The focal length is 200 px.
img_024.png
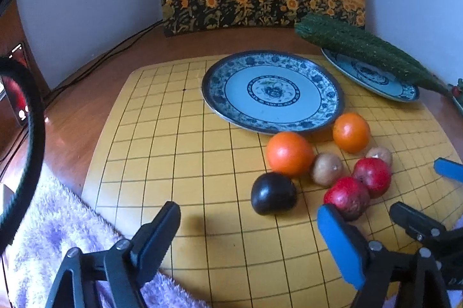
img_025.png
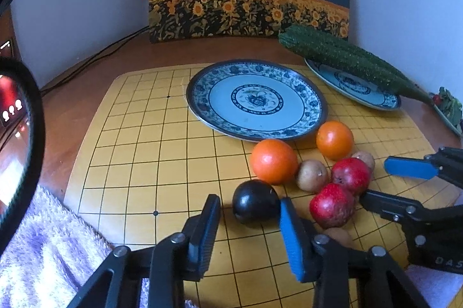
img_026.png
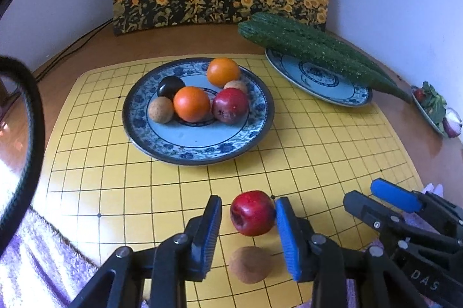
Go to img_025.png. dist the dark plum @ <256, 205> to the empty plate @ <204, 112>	4.1 in
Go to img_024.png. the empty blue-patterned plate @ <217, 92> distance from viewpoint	7.5 in
